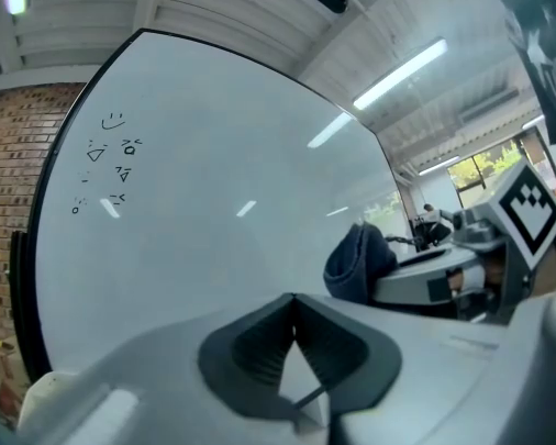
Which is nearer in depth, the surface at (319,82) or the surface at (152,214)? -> surface at (152,214)
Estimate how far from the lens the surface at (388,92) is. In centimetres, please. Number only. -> 153.0
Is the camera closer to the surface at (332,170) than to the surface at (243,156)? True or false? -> False.
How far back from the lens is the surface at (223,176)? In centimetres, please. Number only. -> 27.8
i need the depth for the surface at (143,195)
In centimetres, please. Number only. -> 20.2
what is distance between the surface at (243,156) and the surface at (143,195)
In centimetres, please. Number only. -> 18.9
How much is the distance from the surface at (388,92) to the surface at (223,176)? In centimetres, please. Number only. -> 253.0
